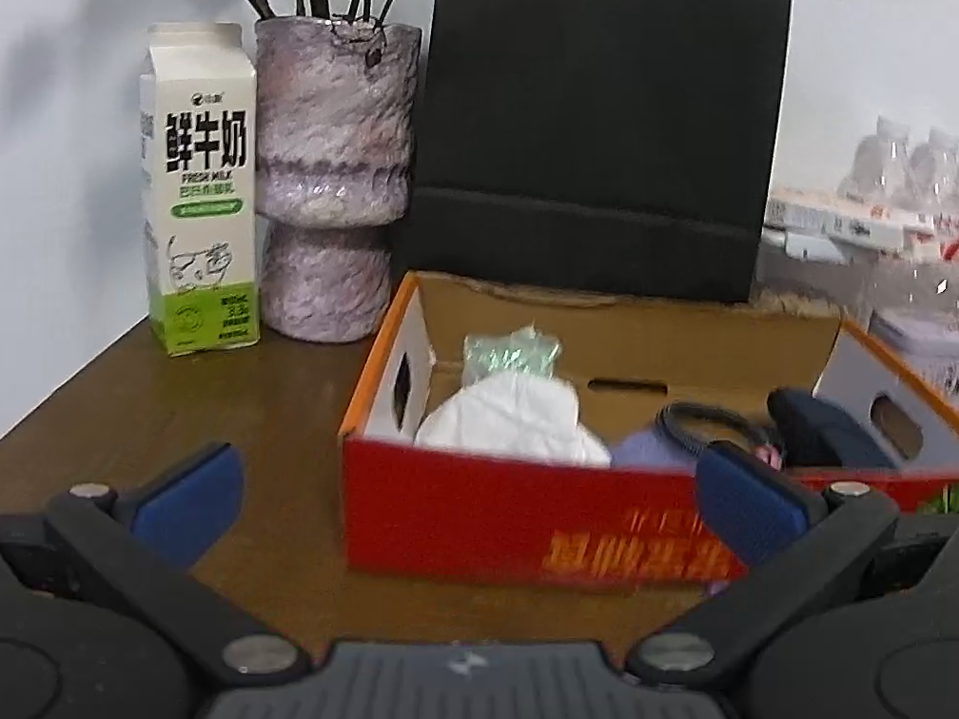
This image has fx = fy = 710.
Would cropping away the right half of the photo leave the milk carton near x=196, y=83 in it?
yes
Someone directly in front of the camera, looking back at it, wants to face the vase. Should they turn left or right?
right
